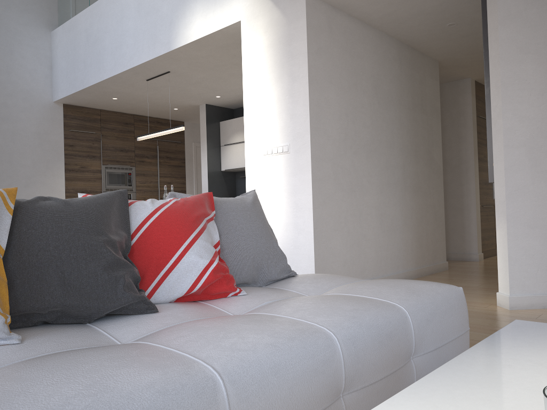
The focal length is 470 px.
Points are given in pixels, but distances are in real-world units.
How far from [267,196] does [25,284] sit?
288 cm

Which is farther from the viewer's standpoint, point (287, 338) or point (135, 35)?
point (135, 35)

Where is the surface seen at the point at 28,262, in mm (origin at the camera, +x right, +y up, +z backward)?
(-686, -162, -1324)

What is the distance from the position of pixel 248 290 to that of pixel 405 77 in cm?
392

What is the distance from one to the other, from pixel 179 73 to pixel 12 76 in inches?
104

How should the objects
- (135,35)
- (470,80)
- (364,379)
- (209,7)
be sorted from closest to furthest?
(364,379), (209,7), (135,35), (470,80)

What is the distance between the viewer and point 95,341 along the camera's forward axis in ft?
4.06

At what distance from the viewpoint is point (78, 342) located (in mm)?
1209

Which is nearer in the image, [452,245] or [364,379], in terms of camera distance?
[364,379]

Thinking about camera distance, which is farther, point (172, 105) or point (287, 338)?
point (172, 105)

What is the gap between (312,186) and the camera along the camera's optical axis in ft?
12.4

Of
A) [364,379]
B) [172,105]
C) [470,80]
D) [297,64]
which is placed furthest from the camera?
[172,105]

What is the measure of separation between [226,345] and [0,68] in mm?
6897

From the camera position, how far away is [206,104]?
748cm

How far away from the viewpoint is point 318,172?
3835 mm

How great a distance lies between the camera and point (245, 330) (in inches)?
48.1

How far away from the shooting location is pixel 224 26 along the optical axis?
14.6ft

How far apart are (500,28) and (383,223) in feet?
6.42

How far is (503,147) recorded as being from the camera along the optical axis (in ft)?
11.1

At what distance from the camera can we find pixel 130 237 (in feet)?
5.30

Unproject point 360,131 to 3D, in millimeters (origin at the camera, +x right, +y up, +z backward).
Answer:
(799, 677, -4336)

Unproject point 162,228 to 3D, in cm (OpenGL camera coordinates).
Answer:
(-39, -8, -168)

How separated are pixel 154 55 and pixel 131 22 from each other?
0.67 meters
